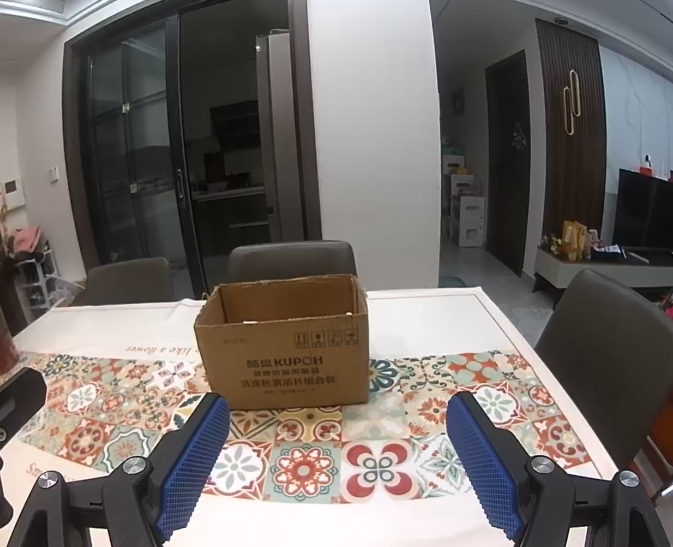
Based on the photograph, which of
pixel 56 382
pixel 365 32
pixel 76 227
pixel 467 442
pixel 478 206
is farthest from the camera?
pixel 478 206

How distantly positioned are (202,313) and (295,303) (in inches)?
6.48

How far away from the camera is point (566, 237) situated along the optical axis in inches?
83.28

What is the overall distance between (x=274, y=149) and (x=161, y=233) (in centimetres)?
82.7

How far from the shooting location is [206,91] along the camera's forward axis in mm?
3279

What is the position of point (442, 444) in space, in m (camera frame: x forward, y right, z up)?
(0.381, 0.138, -0.219)

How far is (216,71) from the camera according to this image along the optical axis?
3186 millimetres

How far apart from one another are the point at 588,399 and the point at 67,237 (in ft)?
8.473

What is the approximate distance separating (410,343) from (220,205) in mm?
3408

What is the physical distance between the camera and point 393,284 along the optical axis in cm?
174.1

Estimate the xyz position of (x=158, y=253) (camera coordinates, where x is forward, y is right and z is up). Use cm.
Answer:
(185.3, -108.1, 14.1)

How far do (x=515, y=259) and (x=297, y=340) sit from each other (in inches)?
120.70

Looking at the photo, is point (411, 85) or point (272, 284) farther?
point (411, 85)

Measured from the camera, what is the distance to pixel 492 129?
3153 millimetres

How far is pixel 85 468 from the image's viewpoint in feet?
1.069

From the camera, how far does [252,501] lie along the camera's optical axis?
1.027 ft

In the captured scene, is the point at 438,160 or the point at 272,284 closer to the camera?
the point at 272,284

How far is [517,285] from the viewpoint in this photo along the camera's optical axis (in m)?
2.648

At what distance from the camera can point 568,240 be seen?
6.897 feet

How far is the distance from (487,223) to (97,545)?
4000mm

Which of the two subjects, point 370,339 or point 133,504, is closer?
point 133,504

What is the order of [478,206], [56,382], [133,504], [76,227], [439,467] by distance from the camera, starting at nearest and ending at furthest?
[133,504]
[439,467]
[56,382]
[76,227]
[478,206]

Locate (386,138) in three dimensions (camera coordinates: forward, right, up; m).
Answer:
(1.491, 0.233, 0.638)
